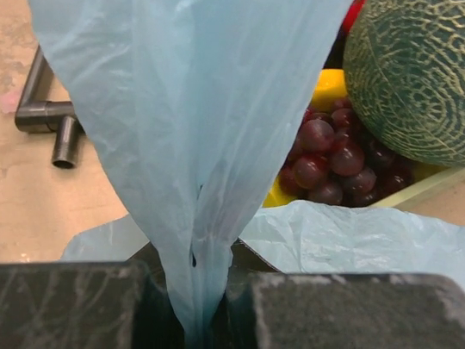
1. Which of the red fruit at (311, 168) or the netted melon at (455, 45) sits with a smaller gap to the image's upper border?
the netted melon
2. A person stands in front of the camera, facing it. Which of their hands, right or left, is nearer to the netted melon at (455, 45)?
left
3. After applying np.flipud to the image, which would appear higher, the red fruit at (311, 168) or the netted melon at (455, 45)?
the red fruit
4. A hand sweeping in sideways from the right side of the frame would come level with which one first, the red fruit at (311, 168) or the netted melon at (455, 45)?
the netted melon
5. If they were exactly equal in size, which would fill more of the frame: the netted melon at (455, 45) or the red fruit at (311, 168)?
the netted melon
6. Would turning the camera right swing it away from or toward the red fruit at (311, 168)?
toward
